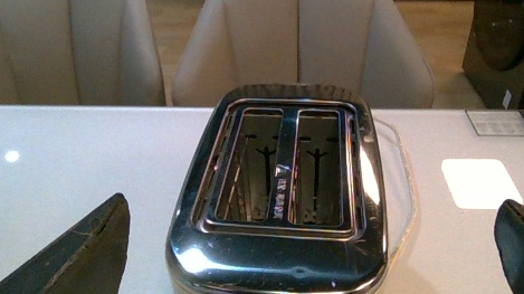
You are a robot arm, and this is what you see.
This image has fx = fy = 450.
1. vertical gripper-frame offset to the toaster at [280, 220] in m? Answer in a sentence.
Offset is 0.149 m down.
